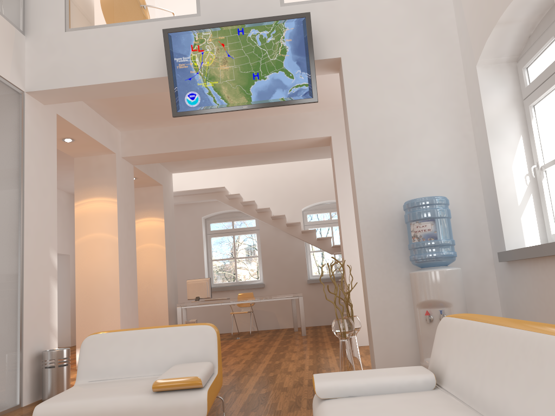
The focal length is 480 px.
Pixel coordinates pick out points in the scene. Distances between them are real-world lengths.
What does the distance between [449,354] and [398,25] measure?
11.5 ft

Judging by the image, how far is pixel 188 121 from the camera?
7.07 m

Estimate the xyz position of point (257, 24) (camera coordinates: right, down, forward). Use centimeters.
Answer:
(-19, -171, 446)

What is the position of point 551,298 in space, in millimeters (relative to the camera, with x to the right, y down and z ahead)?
(1850, 613, 3245)

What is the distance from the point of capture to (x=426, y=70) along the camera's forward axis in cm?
453

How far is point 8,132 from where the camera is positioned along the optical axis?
4494 mm

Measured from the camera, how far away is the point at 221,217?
1134 centimetres

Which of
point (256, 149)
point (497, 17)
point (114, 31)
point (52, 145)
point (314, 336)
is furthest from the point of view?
point (314, 336)

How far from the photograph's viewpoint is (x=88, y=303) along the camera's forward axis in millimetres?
6686

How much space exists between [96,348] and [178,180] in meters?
8.26

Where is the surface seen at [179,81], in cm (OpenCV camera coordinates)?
(-93, -120, 455)

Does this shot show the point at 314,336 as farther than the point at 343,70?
Yes

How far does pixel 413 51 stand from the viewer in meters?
4.57

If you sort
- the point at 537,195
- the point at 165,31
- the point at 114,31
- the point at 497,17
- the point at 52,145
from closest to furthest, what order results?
the point at 497,17 → the point at 537,195 → the point at 165,31 → the point at 114,31 → the point at 52,145

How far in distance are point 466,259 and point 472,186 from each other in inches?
25.8

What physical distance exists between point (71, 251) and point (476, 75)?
942 cm

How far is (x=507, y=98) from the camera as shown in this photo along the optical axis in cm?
412

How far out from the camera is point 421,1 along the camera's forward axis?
15.3ft

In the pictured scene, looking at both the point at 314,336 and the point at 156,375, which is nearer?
the point at 156,375

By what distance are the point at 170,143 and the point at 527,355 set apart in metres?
6.37

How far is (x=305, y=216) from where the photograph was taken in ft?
36.7

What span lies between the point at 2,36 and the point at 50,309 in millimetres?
2687

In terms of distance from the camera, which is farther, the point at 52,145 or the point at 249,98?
the point at 52,145
